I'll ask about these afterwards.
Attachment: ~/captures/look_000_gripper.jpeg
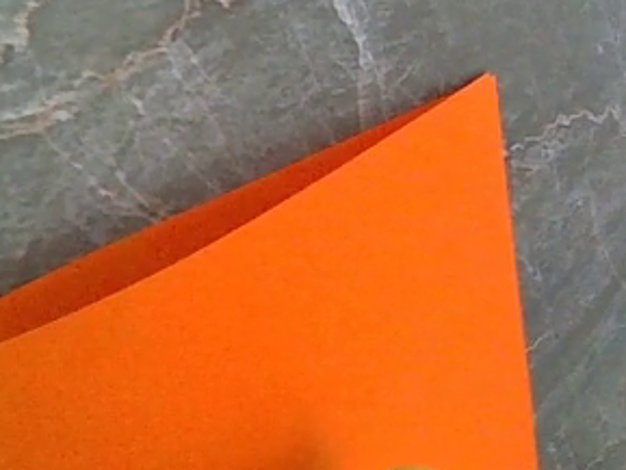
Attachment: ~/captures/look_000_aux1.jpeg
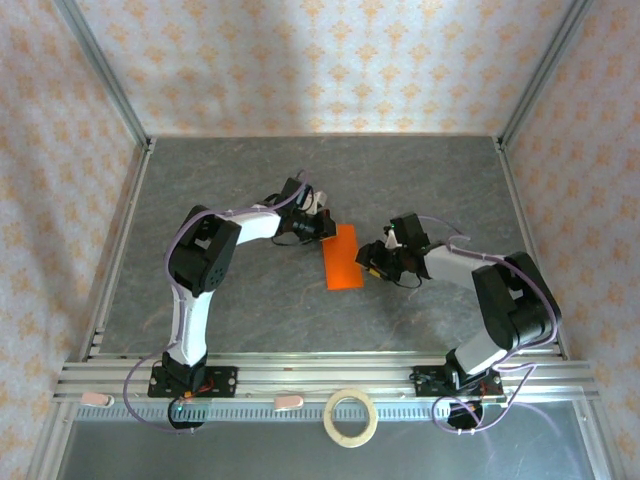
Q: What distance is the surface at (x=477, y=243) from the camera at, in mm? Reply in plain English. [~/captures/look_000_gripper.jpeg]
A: The depth of the surface at (x=477, y=243) is 125 mm.
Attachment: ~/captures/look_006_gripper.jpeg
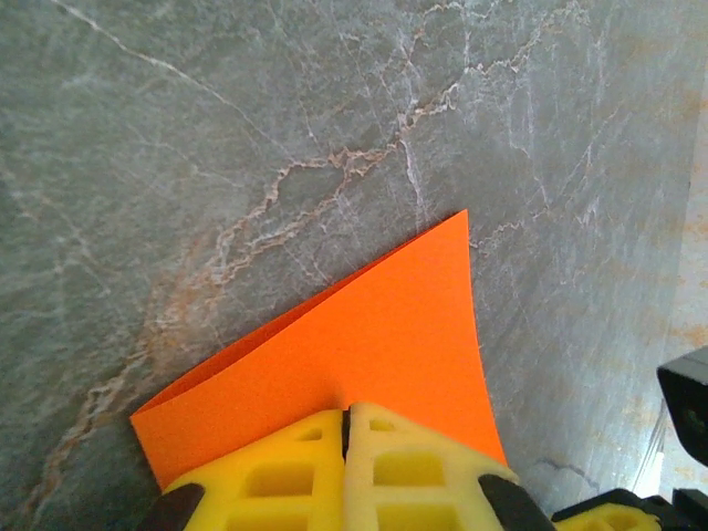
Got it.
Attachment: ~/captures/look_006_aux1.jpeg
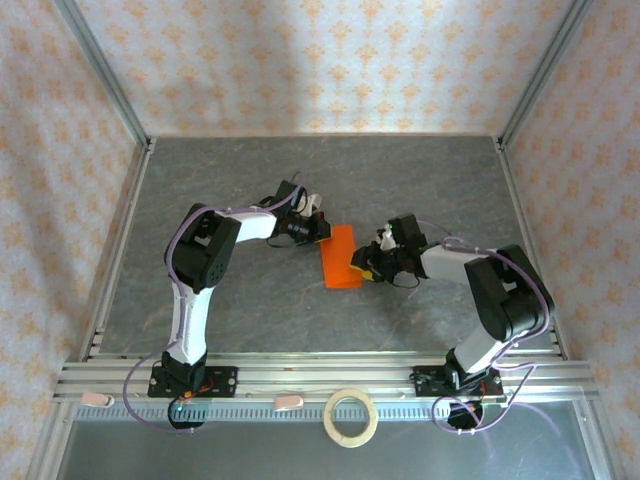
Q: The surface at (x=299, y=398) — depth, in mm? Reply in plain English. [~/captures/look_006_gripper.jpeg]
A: The picture puts the surface at (x=299, y=398) at a depth of 85 mm.
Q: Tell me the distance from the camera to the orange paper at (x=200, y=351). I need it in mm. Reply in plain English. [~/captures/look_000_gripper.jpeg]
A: Judging by eye, the orange paper at (x=200, y=351) is 95 mm from the camera.
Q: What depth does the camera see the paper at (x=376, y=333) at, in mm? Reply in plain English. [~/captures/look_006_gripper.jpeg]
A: The distance from the camera to the paper at (x=376, y=333) is 100 mm.
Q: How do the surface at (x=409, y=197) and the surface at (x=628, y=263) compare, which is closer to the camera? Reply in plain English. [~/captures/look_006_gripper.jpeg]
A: In the comparison between the surface at (x=409, y=197) and the surface at (x=628, y=263), the closer to the camera is the surface at (x=409, y=197).
